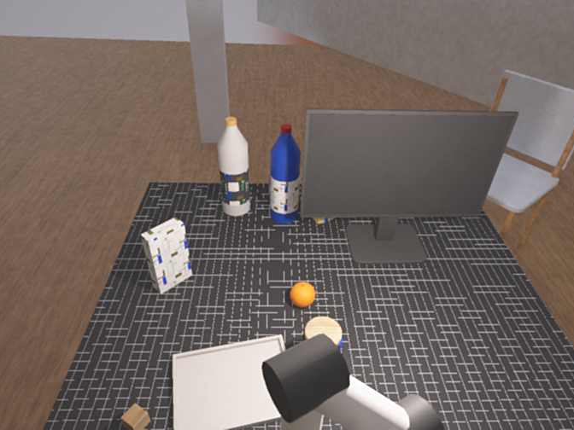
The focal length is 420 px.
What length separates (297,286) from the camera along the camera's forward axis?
3.375 ft

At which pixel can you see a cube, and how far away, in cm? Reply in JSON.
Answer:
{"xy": [135, 418], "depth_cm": 78.7}

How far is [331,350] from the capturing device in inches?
17.84

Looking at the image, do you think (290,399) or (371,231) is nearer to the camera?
(290,399)

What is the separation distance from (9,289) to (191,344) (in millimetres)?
1409

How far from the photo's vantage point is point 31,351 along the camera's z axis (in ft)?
5.472

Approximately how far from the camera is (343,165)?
41.76 inches

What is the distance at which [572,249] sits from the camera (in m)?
2.221

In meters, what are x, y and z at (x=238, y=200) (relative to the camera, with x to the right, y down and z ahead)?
(-0.149, -0.044, 1.300)

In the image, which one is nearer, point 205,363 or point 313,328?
point 313,328

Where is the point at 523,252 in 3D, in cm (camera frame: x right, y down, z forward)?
(126.7, 19.9, 219.5)

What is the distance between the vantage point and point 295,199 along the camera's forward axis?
1.271m

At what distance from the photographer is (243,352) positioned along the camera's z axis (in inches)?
36.92

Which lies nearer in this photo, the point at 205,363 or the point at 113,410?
the point at 113,410

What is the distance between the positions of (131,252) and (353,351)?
2.187 feet

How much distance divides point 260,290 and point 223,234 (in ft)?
0.831

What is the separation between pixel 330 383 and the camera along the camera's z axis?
44.0 cm

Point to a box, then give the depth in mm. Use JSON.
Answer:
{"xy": [166, 254], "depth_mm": 1023}

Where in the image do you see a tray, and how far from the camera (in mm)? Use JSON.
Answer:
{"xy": [224, 386], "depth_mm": 874}

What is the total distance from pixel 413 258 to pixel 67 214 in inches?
77.66

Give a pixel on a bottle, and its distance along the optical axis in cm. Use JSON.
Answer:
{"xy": [233, 170], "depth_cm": 122.9}
